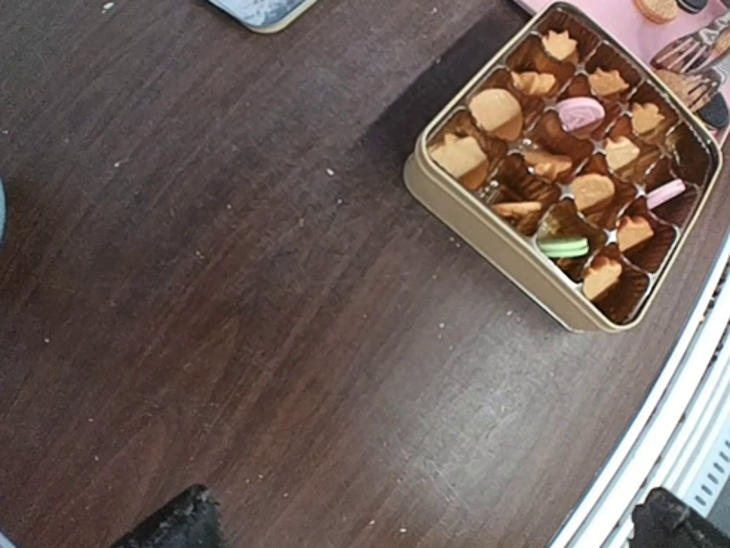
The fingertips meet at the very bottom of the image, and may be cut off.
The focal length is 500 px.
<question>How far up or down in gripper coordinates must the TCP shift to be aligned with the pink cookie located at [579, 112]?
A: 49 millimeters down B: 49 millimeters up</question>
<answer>B</answer>
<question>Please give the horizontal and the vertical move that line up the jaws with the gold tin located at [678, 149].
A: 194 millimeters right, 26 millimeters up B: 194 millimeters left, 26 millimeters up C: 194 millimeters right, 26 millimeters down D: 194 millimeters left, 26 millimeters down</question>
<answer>A</answer>
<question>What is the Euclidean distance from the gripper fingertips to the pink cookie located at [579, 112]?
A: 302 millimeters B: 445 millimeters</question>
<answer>A</answer>
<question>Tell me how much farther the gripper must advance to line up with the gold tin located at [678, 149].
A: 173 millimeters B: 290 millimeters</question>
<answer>B</answer>
